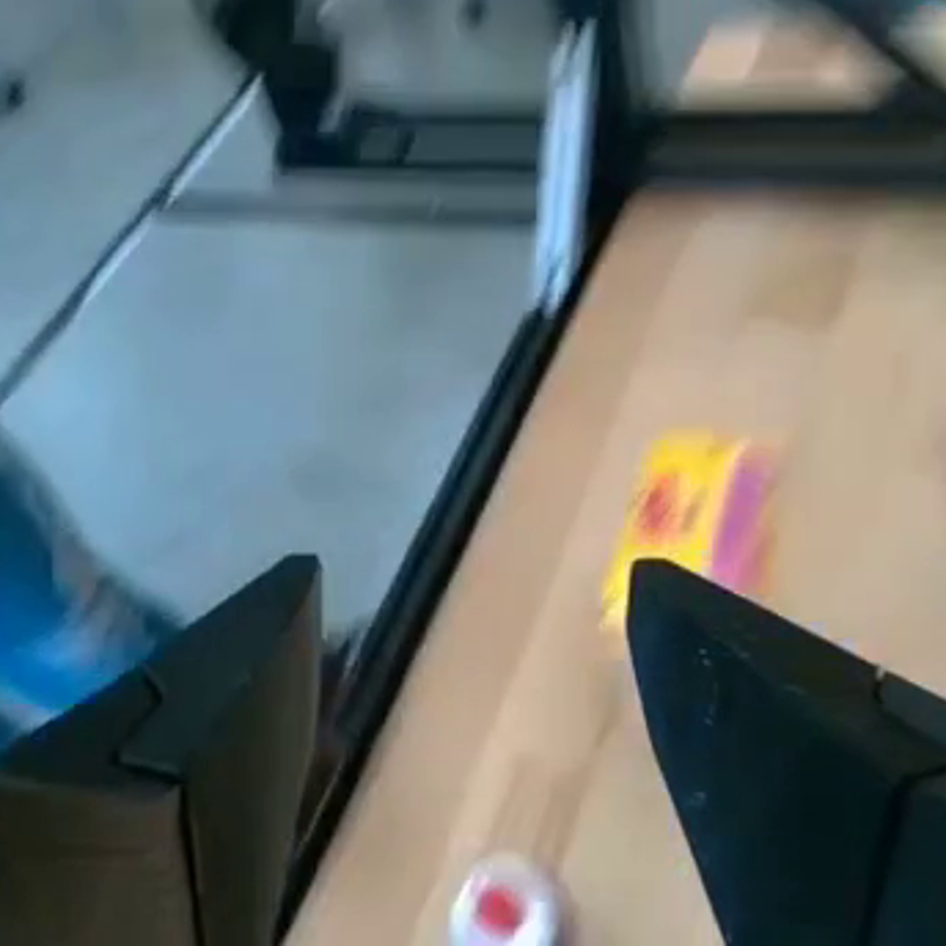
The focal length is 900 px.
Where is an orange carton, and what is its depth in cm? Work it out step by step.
Pixel: (699, 504)
Endpoints: (626, 530), (763, 545)
Apparent size = √((763 - 626)² + (545 - 530)²) = 138 px
Real size ≈ 4.2 cm
Distance = focal length × real size / apparent size = 900 × 4.2 / 138 = 27.4 cm
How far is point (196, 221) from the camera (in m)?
2.376
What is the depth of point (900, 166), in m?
0.502
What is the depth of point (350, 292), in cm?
198.0
